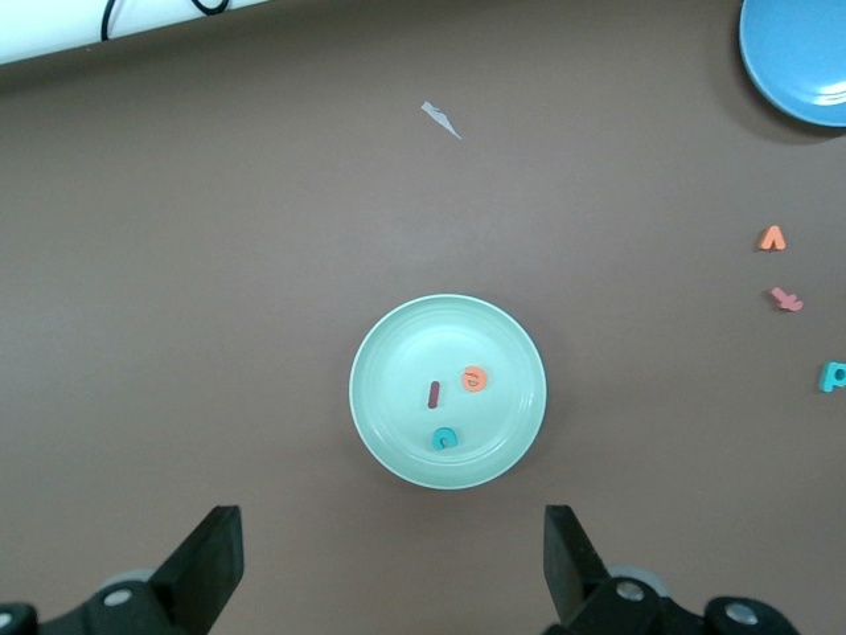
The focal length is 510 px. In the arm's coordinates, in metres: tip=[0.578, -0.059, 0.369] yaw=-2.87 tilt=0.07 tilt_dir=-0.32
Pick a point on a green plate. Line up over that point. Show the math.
Green plate: at (456, 443)
Where the gripper would land: (440, 365)
Gap right in the picture ≈ 0.016 m
Gap up in the picture ≈ -0.081 m
Picture right, in the arm's axes = (cos(yaw), sin(yaw)) = (cos(-2.87), sin(-2.87)) = (-0.963, -0.268)
Picture up, in the arm's axes = (-sin(yaw), cos(yaw)) = (0.268, -0.963)
Move = gap right * picture right + gap up * picture up = 0.016 * (-0.963, -0.268) + (-0.081) * (0.268, -0.963) = (-0.037, 0.074) m
Target = tip + move = (0.578, -0.059) + (-0.037, 0.074) = (0.541, 0.015) m
Length of the move = sqrt((-0.037)^2 + 0.074^2) = 0.083 m
Lined up to begin with (within 0.02 m)? 0.083 >= 0.02, so no
